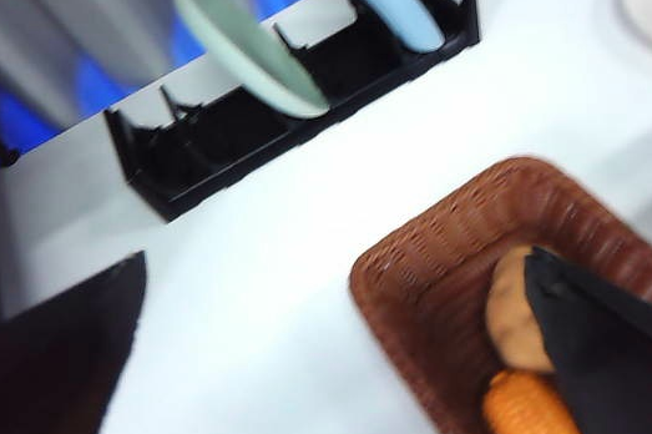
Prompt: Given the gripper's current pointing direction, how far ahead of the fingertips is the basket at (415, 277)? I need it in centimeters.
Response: ~29 cm

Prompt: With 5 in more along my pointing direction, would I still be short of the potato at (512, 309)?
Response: yes

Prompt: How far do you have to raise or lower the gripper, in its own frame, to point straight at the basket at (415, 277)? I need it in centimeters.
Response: 19 cm down

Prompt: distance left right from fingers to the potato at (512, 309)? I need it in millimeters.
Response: 122 mm to the right

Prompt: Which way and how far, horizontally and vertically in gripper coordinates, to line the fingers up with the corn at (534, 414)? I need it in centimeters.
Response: 12 cm to the right, 21 cm down

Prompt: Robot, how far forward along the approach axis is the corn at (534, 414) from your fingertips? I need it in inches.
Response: ~7 in

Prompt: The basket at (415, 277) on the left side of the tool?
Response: no

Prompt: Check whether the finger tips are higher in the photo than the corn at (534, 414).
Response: yes

